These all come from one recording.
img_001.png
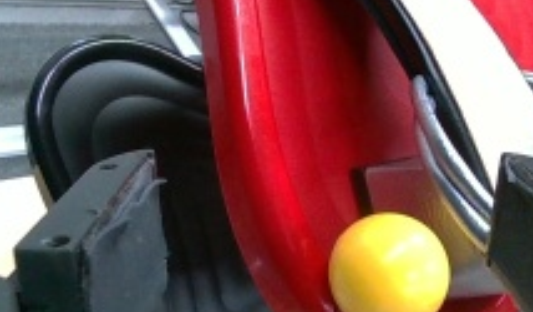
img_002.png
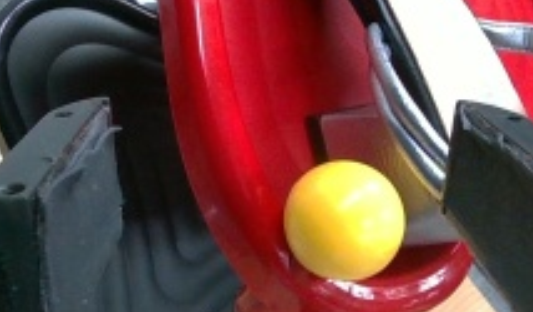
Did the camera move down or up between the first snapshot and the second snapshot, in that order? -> Down.
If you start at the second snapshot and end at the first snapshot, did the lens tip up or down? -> Up.
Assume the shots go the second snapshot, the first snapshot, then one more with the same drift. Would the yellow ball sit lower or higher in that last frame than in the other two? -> Lower.
